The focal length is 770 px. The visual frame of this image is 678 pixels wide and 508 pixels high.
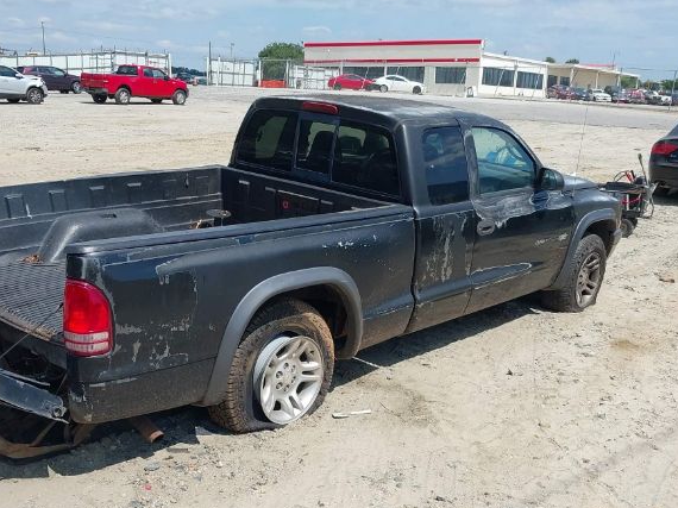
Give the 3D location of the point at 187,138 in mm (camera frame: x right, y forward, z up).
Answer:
(-3935, 19778, 2991)

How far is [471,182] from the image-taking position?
5403 millimetres

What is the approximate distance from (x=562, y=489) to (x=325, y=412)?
4.81ft

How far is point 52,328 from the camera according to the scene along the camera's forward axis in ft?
12.4

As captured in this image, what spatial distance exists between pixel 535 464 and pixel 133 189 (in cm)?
339

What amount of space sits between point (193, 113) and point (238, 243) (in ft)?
84.1

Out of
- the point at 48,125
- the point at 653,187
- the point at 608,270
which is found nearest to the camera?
the point at 608,270

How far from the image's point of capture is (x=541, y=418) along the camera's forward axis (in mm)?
4879

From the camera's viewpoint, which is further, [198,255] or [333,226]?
[333,226]

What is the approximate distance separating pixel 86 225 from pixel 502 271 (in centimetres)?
300

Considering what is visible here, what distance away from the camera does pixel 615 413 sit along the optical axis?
5.01 metres

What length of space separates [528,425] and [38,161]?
12.2 m

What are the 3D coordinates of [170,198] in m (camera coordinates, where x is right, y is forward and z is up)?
(-1.29, 5.85, 0.43)

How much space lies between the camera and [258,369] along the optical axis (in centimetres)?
421

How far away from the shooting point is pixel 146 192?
5761 mm

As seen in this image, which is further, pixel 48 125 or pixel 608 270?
pixel 48 125

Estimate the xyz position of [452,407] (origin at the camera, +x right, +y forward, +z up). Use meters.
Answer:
(0.73, 4.95, -0.99)

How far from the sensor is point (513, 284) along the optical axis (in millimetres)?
5926

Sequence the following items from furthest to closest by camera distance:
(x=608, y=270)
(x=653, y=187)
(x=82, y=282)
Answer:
(x=653, y=187) → (x=608, y=270) → (x=82, y=282)

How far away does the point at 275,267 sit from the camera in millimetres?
4056

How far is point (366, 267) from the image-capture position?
4.56 meters

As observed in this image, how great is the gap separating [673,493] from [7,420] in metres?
3.65

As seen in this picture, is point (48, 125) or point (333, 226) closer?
point (333, 226)
